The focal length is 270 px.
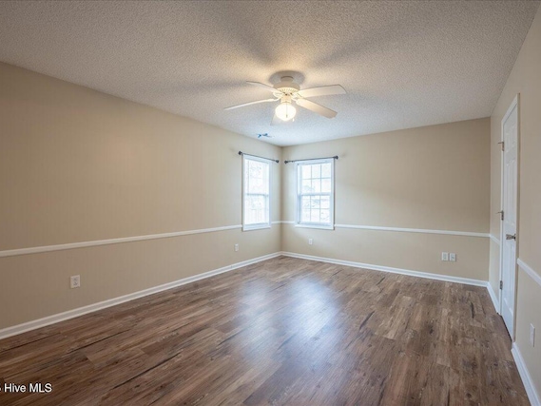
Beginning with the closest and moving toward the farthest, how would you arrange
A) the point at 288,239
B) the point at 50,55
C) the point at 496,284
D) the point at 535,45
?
the point at 535,45
the point at 50,55
the point at 496,284
the point at 288,239

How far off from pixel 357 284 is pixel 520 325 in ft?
6.69

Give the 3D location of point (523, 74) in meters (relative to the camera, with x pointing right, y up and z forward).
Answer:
(1.97, 1.00, 2.12)

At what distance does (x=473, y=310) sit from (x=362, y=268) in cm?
195

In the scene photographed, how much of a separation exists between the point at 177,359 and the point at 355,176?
13.7 ft

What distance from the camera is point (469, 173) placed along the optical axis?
161 inches

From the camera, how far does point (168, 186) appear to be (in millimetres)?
3818

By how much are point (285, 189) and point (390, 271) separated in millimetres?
2642

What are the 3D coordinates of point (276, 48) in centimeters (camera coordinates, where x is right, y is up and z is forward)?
(4, 124, 217)

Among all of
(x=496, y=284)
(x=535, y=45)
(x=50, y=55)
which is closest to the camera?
(x=535, y=45)

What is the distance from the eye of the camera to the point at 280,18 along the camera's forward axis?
1.82 meters

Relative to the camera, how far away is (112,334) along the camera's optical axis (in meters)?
2.54

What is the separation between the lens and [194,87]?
2931 mm

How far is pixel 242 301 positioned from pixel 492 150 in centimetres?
398

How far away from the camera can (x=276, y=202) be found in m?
5.94

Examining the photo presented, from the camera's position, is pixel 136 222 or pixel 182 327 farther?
pixel 136 222

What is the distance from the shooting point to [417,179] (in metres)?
4.51

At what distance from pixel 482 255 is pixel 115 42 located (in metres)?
5.18

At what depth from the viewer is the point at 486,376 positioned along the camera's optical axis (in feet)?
6.47

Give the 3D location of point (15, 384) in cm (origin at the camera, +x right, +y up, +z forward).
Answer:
(-177, -126, 186)

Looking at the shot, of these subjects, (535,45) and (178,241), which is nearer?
(535,45)

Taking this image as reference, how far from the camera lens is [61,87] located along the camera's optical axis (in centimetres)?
279

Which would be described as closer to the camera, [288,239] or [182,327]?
[182,327]
